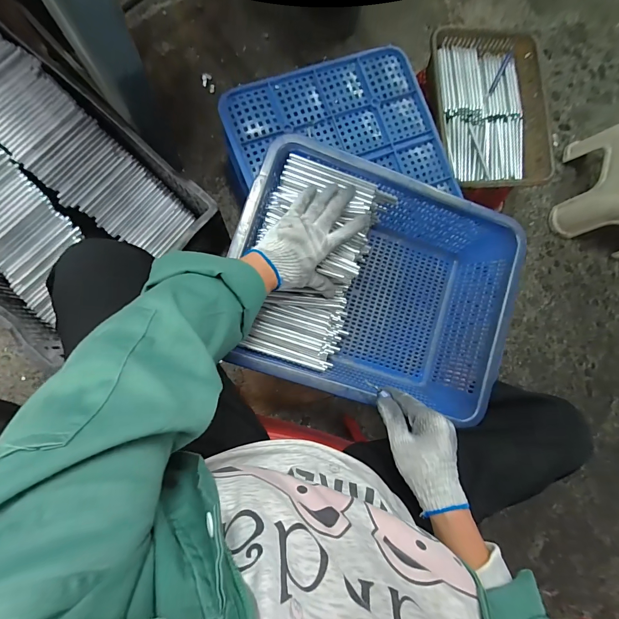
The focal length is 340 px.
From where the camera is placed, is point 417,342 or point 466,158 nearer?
point 417,342

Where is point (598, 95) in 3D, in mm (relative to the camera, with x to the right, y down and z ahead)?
(917, -680, 1081)

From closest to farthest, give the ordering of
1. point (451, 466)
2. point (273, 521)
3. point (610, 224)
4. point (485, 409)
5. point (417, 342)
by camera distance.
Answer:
point (273, 521), point (451, 466), point (485, 409), point (417, 342), point (610, 224)

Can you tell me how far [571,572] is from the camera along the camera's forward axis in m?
0.879

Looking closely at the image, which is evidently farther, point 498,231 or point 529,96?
point 529,96

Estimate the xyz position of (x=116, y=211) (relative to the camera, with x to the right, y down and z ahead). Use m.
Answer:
(-0.404, -0.206, 0.712)

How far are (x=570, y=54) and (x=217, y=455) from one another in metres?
1.504

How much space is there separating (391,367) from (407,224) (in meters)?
0.264

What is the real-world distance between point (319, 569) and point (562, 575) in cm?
105.6

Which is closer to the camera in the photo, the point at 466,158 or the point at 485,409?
the point at 485,409

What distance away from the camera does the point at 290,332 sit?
526 mm

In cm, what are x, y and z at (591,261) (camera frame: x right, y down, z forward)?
(82.1, -14.0, 99.1)

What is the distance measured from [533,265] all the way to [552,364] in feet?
0.907

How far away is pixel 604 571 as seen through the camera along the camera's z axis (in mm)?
893

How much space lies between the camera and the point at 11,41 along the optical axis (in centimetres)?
61.9

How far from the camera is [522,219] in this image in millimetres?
970

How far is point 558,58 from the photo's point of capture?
3.475 ft

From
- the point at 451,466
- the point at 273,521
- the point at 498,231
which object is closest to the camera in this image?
the point at 273,521

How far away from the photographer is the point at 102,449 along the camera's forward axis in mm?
176

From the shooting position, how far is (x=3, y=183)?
610 mm

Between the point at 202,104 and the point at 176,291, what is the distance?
0.788 meters

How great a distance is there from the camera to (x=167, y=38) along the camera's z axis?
861 millimetres

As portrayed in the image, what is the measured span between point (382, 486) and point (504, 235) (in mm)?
433
